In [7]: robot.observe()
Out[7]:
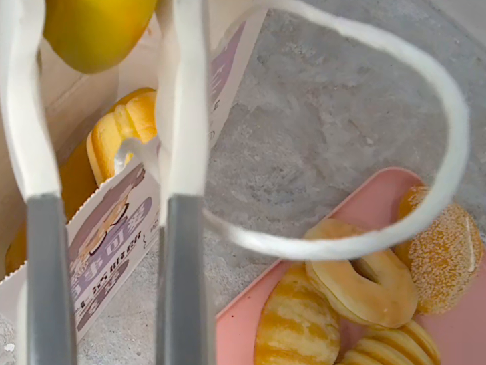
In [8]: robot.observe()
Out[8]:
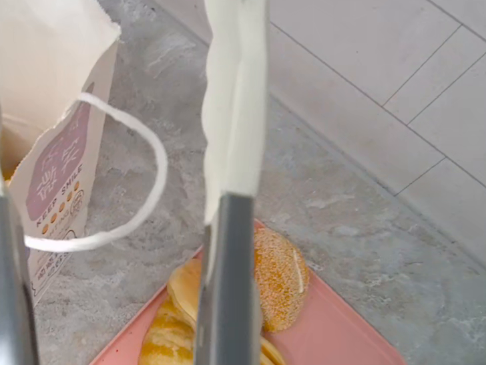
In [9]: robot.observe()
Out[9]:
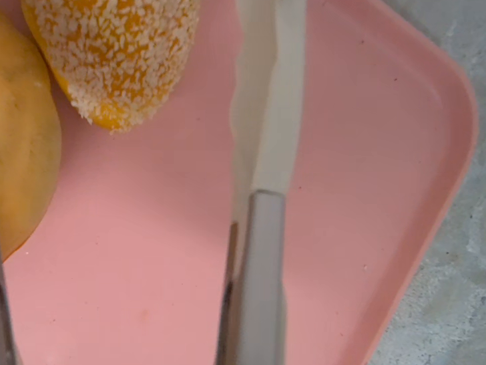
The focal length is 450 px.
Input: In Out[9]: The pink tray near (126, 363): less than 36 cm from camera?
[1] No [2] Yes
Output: 2
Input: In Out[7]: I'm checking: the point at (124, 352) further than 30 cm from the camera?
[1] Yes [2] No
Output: 1
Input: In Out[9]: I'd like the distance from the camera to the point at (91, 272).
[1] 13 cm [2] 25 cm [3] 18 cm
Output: 3
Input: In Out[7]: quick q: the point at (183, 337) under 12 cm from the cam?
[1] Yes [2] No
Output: 1
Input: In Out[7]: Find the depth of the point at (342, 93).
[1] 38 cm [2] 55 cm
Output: 2
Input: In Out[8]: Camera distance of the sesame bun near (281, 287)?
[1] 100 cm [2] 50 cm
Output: 2
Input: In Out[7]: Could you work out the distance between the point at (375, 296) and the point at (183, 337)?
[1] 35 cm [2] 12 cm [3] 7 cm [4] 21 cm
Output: 1
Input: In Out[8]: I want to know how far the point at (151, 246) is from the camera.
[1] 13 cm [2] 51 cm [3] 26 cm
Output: 2
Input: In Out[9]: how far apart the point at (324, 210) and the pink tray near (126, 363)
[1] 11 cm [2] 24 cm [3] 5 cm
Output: 1
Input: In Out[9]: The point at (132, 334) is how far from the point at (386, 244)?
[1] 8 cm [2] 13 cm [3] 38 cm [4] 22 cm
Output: 2
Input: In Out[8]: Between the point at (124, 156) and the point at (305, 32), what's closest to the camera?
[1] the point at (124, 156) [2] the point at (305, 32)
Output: 1
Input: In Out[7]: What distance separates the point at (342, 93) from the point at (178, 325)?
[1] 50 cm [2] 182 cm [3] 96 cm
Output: 1
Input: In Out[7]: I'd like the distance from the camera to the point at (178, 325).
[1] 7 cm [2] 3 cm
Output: 1
